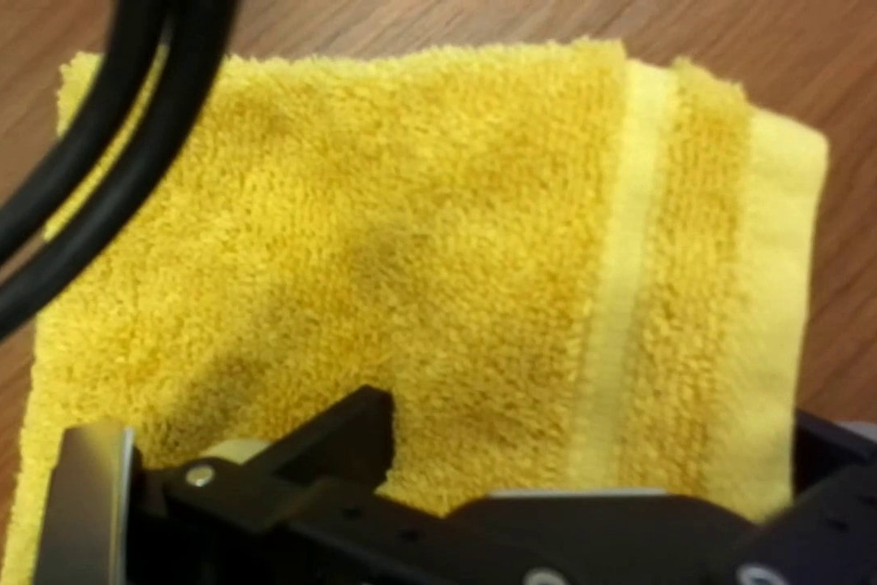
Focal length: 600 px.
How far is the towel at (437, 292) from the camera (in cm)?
13.9
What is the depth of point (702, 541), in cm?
8.6
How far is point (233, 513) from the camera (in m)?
0.091
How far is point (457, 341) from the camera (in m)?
0.137
